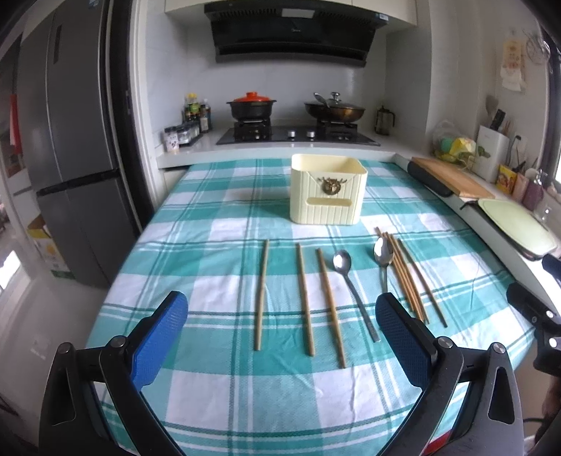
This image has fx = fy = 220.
Next, the distance between pixel [313, 388] and pixel [289, 286]. [mm] No need to be exact.

171

Which is farther away in this picture, pixel [454, 169] or pixel [329, 249]?

pixel [454, 169]

Tell me which of pixel [240, 199] and pixel [406, 278] is more distant from the lens.

pixel [240, 199]

Would pixel [313, 388] be farther from the viewpoint than pixel [289, 286]? Return a boolean.

False

Pixel [253, 63] closer than 800 mm to the lens? Return a boolean.

False

Taking depth into account, what's the distance between pixel [406, 278] and pixel [253, 63] (mm)? No need to be exact.

1360

